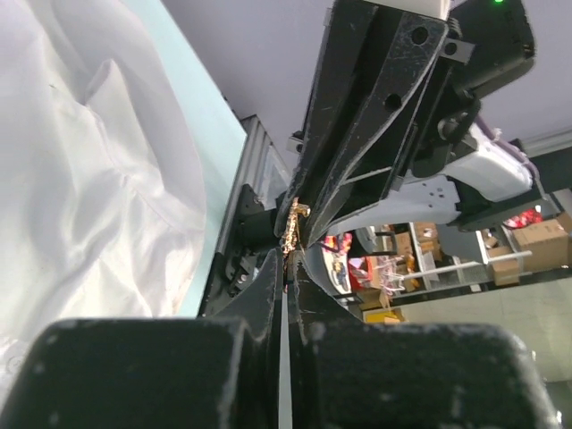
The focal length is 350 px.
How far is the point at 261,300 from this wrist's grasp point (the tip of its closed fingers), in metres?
0.057

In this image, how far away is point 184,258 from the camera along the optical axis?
16.00 inches

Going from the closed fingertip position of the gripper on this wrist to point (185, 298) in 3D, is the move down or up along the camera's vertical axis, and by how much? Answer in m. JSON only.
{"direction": "down", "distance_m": 0.080}

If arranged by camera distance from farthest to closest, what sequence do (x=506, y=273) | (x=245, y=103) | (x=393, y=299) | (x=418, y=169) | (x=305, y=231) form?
(x=393, y=299), (x=506, y=273), (x=245, y=103), (x=418, y=169), (x=305, y=231)

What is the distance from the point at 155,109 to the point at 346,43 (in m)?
0.272

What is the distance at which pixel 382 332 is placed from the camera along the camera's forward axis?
0.111 ft

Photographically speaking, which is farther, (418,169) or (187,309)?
(187,309)

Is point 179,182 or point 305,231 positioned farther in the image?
point 179,182

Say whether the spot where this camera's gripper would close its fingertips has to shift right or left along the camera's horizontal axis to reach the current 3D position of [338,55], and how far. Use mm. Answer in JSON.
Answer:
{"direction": "right", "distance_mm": 27}

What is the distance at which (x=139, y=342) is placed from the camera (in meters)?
0.033

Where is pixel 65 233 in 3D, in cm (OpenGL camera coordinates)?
(-18.4, -1.4, -28.5)

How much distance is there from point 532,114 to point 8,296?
90.5 centimetres

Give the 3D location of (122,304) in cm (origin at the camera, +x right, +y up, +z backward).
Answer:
(-15.2, -7.9, -31.6)

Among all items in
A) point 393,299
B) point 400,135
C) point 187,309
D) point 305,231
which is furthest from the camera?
point 393,299

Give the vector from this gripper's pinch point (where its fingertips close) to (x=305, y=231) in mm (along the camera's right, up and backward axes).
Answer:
(9, 11, -13)

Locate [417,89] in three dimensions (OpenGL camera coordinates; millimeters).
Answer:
(69, 68, -186)

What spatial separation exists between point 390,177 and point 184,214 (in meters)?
0.302

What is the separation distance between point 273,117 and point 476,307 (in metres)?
4.398

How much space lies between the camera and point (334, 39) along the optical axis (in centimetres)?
17.4

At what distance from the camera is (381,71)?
0.172 m

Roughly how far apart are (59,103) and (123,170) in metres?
0.085

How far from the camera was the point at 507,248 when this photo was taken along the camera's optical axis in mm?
4098

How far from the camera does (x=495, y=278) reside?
13.531 feet

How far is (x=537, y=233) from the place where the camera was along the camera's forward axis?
12.662 feet

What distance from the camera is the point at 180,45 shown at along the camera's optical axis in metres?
0.563

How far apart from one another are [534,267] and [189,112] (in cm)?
458.7

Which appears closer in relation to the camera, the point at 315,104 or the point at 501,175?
the point at 315,104
